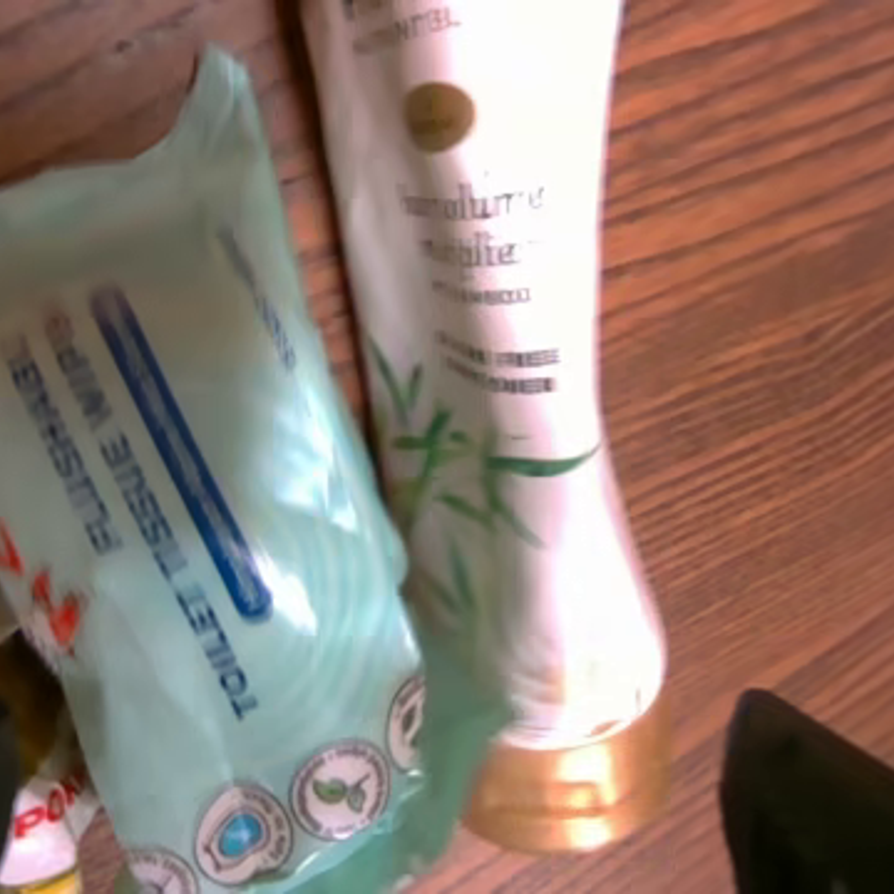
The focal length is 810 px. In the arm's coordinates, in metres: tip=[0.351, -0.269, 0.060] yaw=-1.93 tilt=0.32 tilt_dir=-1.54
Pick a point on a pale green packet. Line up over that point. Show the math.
Pale green packet: at (68, 343)
Spot straight below the gripper: (306, 642)
Error right in the picture ≈ -0.028 m
Error up in the picture ≈ 0.041 m
Picture right, in the arm's axes = (cos(yaw), sin(yaw)) = (cos(-1.93), sin(-1.93)) = (-0.352, -0.936)
Picture up, in the arm's axes = (-sin(yaw), cos(yaw)) = (0.936, -0.352)
Move = error right * picture right + error up * picture up = -0.028 * (-0.352, -0.936) + 0.041 * (0.936, -0.352) = (0.048, 0.012) m
Target = tip + move = (0.351, -0.269) + (0.048, 0.012) = (0.399, -0.257) m
Length of the move = sqrt(0.048^2 + 0.012^2) = 0.049 m
Lined up before the move (within 0.02 m)? 0.049 >= 0.02, so no
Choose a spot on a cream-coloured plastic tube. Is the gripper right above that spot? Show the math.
Cream-coloured plastic tube: at (465, 83)
Spot straight below the gripper: (306, 642)
Error right in the picture ≈ 0.020 m
Error up in the picture ≈ 0.073 m
Picture right, in the arm's axes = (cos(yaw), sin(yaw)) = (cos(-1.93), sin(-1.93)) = (-0.352, -0.936)
Picture up, in the arm's axes = (-sin(yaw), cos(yaw)) = (0.936, -0.352)
Move = error right * picture right + error up * picture up = 0.020 * (-0.352, -0.936) + 0.073 * (0.936, -0.352) = (0.061, -0.044) m
Target = tip + move = (0.351, -0.269) + (0.061, -0.044) = (0.412, -0.313) m
Length of the move = sqrt(0.061^2 + (-0.044)^2) = 0.075 m
Lined up (within 0.02 m)? 0.075 >= 0.02, so no
